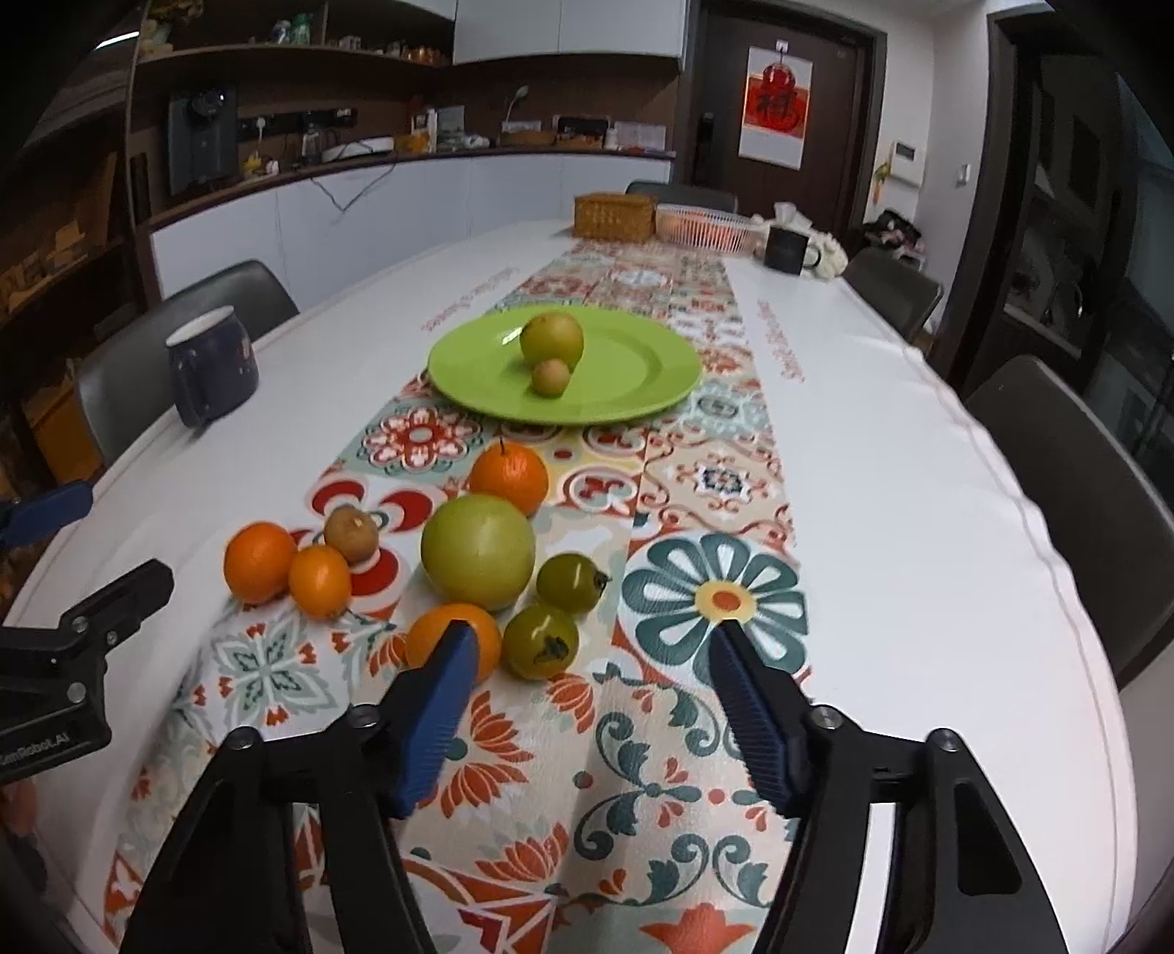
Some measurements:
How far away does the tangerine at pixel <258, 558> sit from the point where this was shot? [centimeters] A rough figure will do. approx. 16 centimeters
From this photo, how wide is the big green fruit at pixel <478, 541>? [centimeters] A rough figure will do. approx. 5 centimeters
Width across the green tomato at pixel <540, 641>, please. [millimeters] approx. 30 millimeters
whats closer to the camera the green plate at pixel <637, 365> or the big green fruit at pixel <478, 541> the big green fruit
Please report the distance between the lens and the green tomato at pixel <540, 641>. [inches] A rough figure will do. approx. 6 inches
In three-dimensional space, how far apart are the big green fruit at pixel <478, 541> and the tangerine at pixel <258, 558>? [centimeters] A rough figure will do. approx. 11 centimeters
